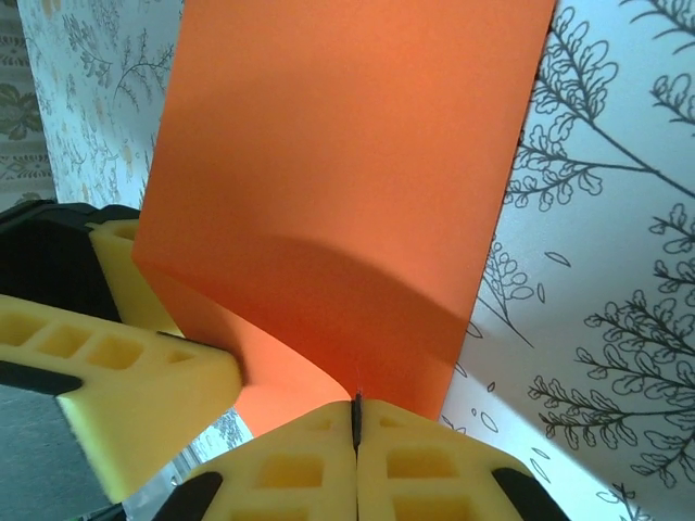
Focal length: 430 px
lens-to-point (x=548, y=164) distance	7.7cm
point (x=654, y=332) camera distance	7.0cm
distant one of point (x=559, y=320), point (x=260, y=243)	Point (x=260, y=243)
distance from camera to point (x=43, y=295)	14.3cm
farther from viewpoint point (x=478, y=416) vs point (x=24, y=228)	Point (x=24, y=228)
